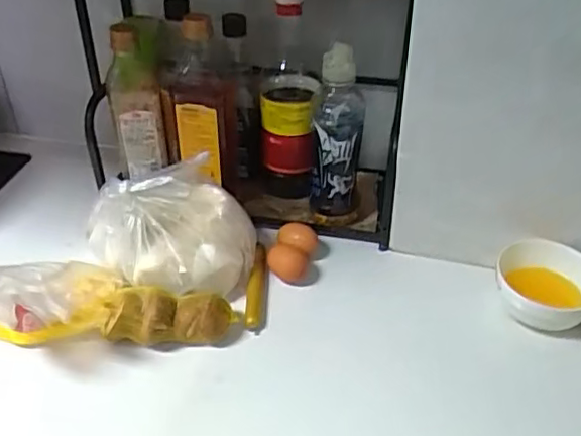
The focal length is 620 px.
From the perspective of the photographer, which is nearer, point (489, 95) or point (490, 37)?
point (490, 37)

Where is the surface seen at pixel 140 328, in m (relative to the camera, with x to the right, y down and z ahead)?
(-0.157, 0.116, 0.656)

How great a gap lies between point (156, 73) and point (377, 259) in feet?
1.193

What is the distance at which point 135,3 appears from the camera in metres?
0.838

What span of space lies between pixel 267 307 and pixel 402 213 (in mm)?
205

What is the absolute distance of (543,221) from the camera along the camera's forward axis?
2.400ft

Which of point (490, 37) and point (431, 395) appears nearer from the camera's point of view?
point (490, 37)

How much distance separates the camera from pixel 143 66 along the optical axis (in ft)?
2.536

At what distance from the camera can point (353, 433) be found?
0.644 metres

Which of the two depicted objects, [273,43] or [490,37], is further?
[273,43]

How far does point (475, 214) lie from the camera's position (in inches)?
29.69

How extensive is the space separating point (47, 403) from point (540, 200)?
1.934 feet

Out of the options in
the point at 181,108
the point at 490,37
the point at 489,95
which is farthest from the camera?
the point at 181,108

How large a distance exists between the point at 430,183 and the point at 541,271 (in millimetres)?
167

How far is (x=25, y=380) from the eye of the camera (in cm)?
67.9

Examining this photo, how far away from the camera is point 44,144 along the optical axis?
1008mm

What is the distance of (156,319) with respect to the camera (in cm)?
65.7

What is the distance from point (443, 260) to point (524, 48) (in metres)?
0.294

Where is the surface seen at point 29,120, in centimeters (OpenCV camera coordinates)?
(-44.4, -16.6, 107.0)

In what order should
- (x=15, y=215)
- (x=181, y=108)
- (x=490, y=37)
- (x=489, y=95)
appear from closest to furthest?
1. (x=490, y=37)
2. (x=489, y=95)
3. (x=181, y=108)
4. (x=15, y=215)

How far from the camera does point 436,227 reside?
0.775 meters

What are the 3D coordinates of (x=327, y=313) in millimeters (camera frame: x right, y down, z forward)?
(43, 111, 727)

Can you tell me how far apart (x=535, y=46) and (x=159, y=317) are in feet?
1.510
